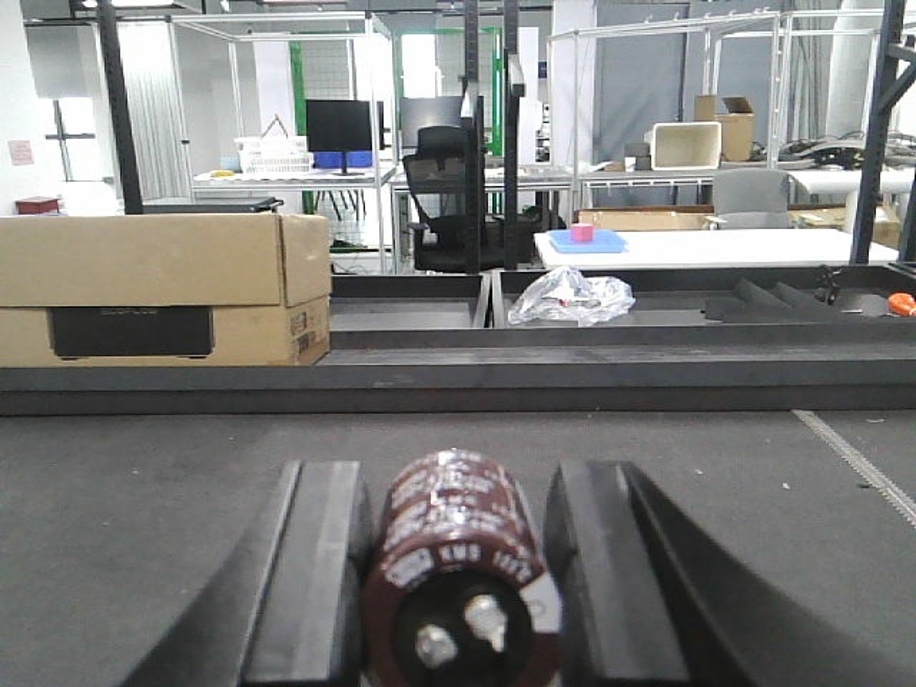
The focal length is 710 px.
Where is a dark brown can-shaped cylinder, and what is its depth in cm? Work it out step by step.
Position in the image: (458, 551)
Edges: (371, 568), (547, 568)
Span in the image = 547 - 371 = 176 px
Physical span ≈ 2.4 cm
Distance = focal length × physical span / span in the image = 710 × 2.4 / 176 = 9.7 cm
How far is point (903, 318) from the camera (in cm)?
120.6
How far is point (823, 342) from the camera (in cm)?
116.3
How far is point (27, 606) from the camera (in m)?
0.646
